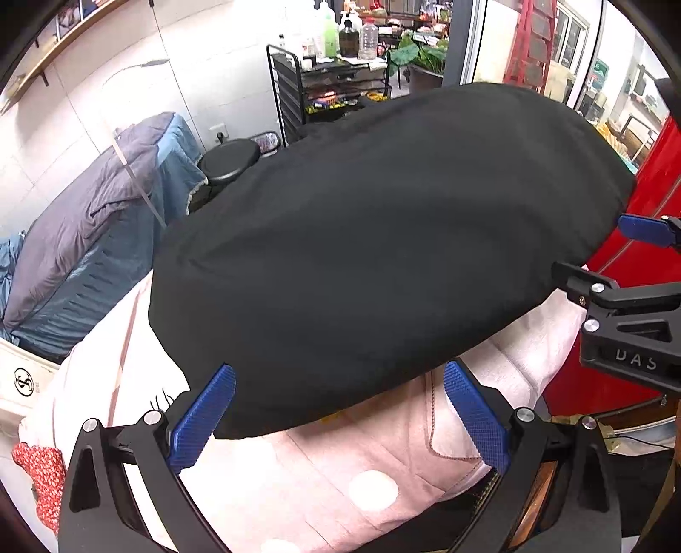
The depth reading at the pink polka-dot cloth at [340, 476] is 25.0 cm.
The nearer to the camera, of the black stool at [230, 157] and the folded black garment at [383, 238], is the folded black garment.
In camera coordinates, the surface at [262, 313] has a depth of 16.3 cm.
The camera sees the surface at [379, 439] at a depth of 26.5 cm.
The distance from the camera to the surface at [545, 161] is 15.0 cm.
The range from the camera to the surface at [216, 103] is 104.9 cm.
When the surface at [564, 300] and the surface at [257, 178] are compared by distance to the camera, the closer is the surface at [257, 178].
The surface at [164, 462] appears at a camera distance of 4.4 cm.
